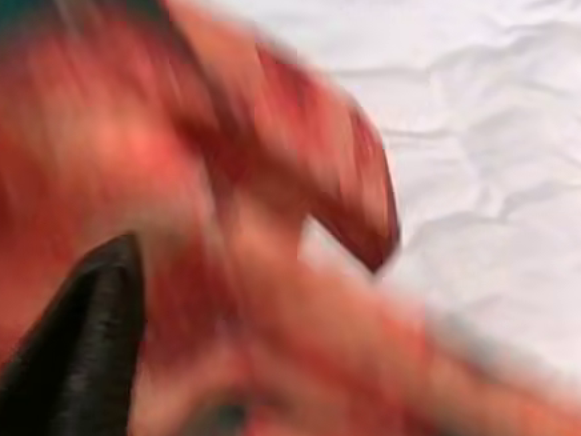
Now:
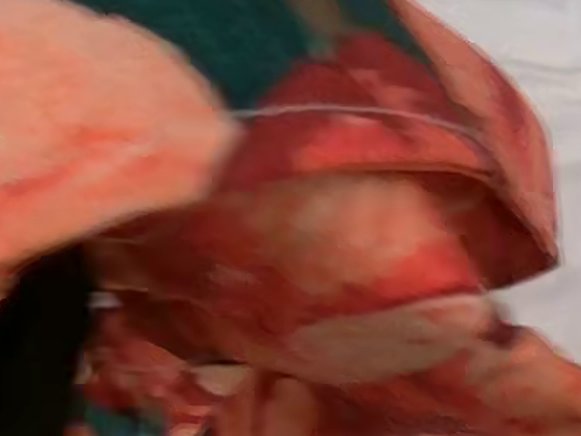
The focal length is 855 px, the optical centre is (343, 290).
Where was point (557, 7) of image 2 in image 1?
[420, 81]
